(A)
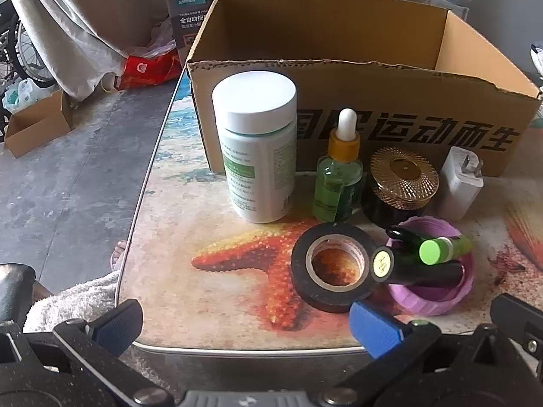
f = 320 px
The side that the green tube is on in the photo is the right.
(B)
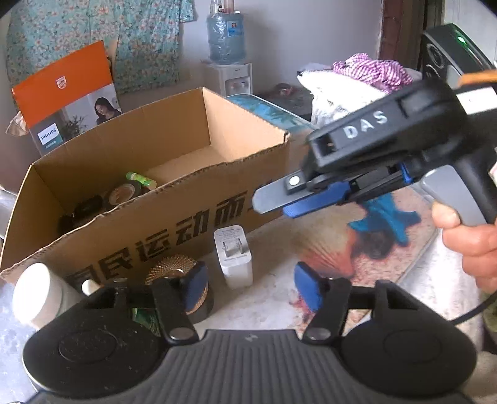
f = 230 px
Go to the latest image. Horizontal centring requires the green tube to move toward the right.
